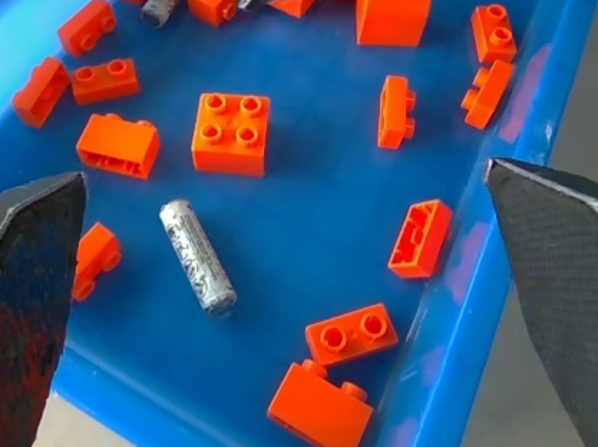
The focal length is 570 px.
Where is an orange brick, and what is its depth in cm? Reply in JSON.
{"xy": [231, 122], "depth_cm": 23.6}
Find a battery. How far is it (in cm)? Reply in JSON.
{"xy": [212, 288], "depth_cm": 20.4}
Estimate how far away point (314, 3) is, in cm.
29.1
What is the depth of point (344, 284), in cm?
21.5
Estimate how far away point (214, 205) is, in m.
0.235
